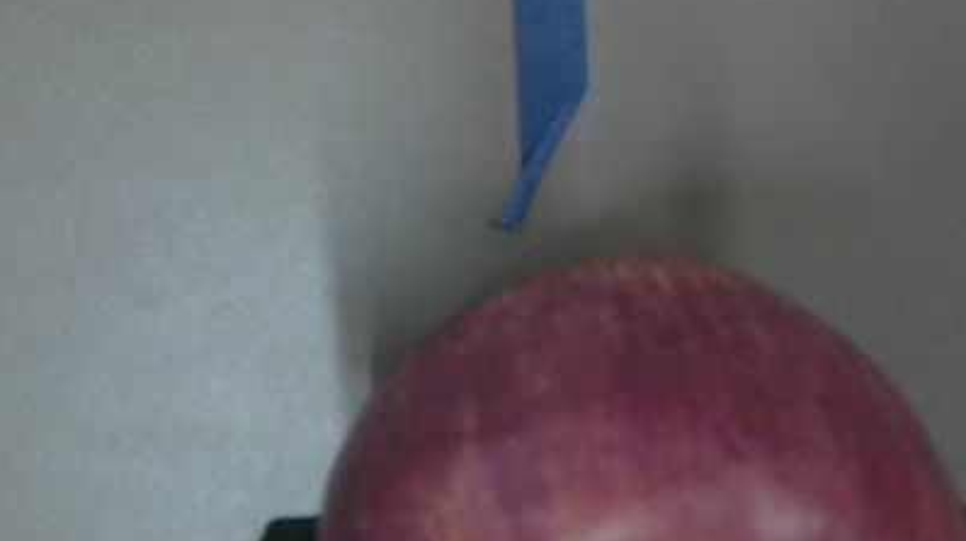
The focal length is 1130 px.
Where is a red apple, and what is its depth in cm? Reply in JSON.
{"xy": [634, 498], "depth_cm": 11.9}
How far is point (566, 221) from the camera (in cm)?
15.8
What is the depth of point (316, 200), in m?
0.159
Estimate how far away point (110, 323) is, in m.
0.162
